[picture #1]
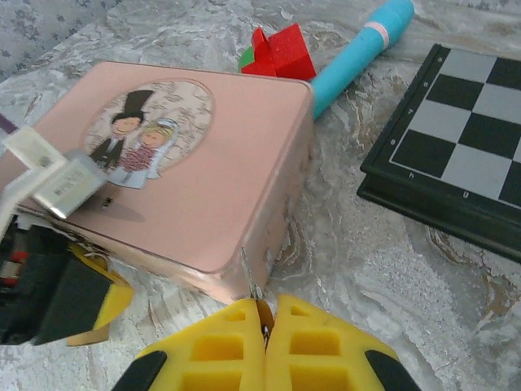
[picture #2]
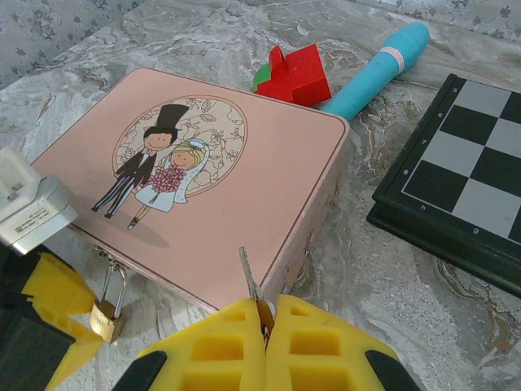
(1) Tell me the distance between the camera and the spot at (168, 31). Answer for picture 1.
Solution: 0.514 meters
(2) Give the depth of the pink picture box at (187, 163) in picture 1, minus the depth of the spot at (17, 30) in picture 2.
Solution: -0.301 meters
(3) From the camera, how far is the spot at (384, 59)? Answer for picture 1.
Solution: 0.388 meters
